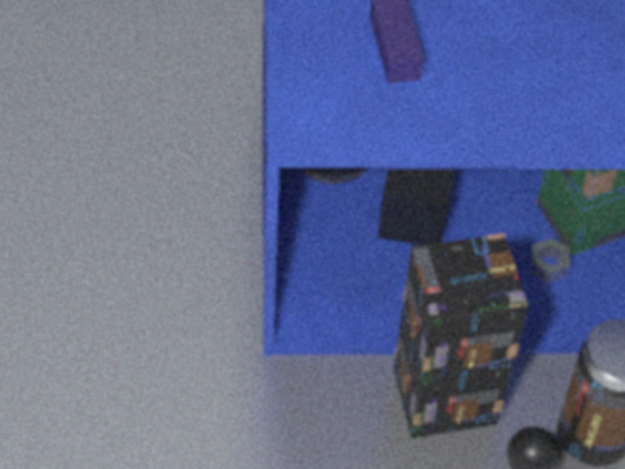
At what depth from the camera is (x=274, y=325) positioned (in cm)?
134.4

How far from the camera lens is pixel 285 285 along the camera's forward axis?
4.490ft

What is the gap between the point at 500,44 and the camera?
120.1cm

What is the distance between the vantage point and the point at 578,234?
4.499ft

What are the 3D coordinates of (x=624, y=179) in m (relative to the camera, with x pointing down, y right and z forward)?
(-0.046, 0.262, 1.331)

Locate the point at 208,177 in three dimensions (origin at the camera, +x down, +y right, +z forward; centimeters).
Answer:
(-5.1, -9.4, 144.5)

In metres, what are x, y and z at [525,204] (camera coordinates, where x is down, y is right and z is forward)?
(-0.027, 0.192, 1.431)

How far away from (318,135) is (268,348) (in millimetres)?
251

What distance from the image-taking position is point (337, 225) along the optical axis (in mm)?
1409

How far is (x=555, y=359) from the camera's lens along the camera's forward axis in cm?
134.3

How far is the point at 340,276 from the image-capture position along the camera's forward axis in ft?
4.52

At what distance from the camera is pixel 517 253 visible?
139.8 cm

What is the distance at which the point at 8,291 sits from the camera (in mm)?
1365
